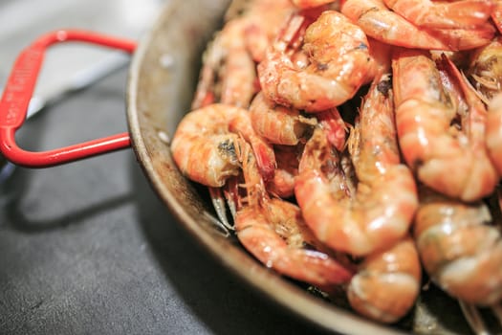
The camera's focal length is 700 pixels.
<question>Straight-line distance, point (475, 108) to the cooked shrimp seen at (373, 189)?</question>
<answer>5.9 centimeters</answer>
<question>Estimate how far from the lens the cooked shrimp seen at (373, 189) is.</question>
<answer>29.1 centimeters</answer>
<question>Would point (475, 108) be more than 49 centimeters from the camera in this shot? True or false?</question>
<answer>False</answer>
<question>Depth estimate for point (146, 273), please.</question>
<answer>36.0 centimeters</answer>
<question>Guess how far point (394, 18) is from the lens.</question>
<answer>31.4 centimeters</answer>
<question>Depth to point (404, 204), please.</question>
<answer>27.7 centimeters</answer>
